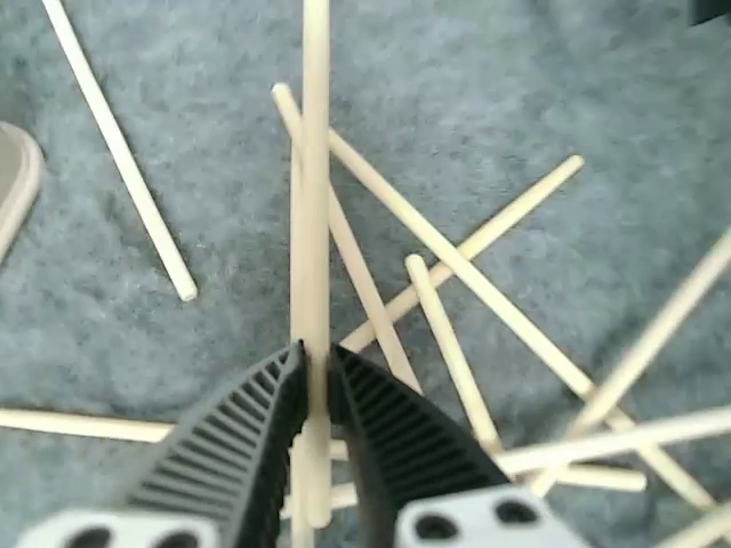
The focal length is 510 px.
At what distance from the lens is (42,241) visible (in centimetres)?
17.1

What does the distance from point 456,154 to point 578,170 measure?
0.039m

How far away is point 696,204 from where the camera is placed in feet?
0.536

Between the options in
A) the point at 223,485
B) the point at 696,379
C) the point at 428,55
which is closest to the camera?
the point at 223,485

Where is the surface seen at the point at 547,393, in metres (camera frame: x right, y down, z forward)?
(0.054, 0.035, 0.154)

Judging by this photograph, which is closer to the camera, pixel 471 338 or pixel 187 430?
pixel 187 430

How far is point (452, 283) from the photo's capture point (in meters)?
0.162

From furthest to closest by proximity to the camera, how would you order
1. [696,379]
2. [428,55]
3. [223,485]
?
[428,55] → [696,379] → [223,485]

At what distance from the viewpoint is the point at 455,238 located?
0.542 ft

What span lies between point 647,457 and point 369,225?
0.348 feet

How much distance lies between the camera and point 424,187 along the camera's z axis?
6.69 inches

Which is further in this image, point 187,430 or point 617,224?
point 617,224

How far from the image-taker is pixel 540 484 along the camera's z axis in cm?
14.6

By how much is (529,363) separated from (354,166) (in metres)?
0.084

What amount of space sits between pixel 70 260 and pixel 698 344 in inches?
7.76

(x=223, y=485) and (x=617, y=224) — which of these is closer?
(x=223, y=485)

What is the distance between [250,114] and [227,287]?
0.061m

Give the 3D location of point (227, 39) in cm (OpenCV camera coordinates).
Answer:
(-4.9, -8.4, 18.4)

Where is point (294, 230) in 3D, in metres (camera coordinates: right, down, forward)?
(-0.023, -0.015, 0.164)

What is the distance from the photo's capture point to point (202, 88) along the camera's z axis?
0.181 metres

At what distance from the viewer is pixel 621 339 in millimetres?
155

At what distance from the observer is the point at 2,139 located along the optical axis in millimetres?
179

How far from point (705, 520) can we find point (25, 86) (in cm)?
25.8
